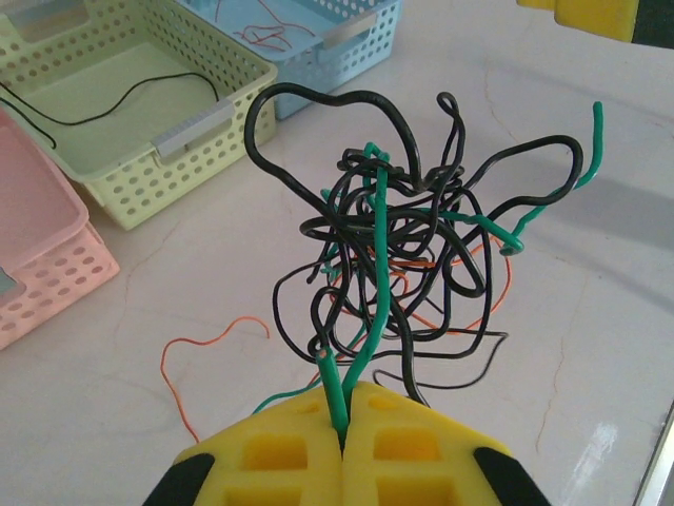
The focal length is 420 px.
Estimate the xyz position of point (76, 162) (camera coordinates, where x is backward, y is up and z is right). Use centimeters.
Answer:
(-43.2, 9.4, -27.5)

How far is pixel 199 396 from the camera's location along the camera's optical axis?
31.1 centimetres

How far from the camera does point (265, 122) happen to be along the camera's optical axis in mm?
435

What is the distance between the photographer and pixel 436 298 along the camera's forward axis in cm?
35.7

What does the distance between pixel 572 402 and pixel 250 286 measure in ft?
0.893

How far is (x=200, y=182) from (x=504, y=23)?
1.608 ft

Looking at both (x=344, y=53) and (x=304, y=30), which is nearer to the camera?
(x=344, y=53)

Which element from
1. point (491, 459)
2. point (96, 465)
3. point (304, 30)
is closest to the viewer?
point (491, 459)

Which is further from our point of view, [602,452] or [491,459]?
[602,452]

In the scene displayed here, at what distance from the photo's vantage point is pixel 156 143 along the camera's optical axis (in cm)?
33.8

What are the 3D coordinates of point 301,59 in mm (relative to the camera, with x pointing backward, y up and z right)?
(-421, 197, -37)

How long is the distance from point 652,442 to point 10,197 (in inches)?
23.44

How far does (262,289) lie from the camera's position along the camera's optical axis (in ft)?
1.182

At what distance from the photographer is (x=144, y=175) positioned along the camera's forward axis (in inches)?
13.95

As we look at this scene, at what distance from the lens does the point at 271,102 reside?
1.385 feet

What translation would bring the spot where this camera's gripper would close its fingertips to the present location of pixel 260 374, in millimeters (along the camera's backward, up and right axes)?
(-227, -60, -61)

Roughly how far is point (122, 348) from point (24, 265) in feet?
0.311

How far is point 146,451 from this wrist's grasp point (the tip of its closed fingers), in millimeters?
262

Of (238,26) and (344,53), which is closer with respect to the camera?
(344,53)

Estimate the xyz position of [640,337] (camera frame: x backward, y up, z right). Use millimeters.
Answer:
(-338, -70, 250)

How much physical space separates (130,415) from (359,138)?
343 millimetres

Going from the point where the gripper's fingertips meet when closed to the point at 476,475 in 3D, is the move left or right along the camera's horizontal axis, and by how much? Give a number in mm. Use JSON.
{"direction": "right", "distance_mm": 18}

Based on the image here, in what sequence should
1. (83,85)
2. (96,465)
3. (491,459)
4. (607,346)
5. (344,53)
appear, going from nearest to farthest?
(491,459), (96,465), (607,346), (344,53), (83,85)

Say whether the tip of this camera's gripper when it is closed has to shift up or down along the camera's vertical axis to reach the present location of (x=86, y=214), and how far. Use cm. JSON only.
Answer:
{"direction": "up", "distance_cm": 6.3}

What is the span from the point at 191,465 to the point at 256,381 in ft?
0.881

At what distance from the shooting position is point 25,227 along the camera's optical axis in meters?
0.388

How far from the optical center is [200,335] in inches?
13.28
